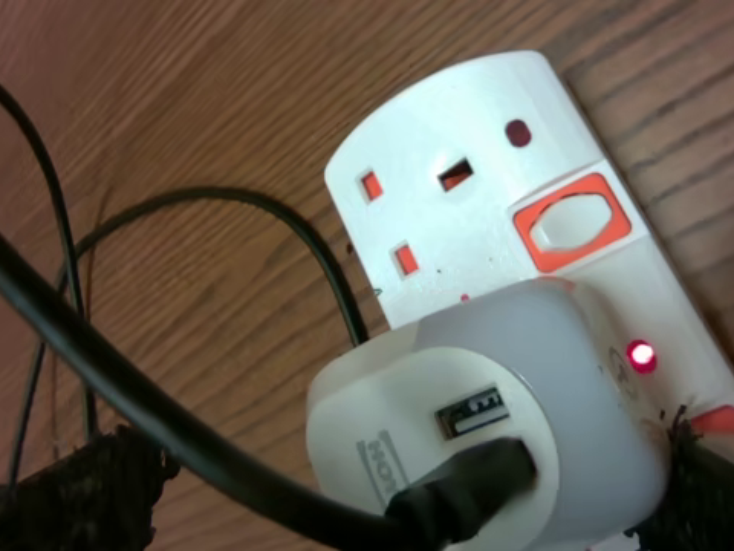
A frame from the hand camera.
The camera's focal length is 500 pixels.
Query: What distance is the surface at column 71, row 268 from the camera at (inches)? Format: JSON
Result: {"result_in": 10.1}
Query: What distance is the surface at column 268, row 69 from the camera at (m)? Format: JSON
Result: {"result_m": 0.186}
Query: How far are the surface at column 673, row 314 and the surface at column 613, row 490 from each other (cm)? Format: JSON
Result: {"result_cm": 4.1}
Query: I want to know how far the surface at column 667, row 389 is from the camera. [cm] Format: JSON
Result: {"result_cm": 9.4}
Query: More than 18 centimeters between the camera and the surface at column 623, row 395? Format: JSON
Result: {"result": false}
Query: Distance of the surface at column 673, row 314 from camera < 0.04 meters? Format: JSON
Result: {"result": false}
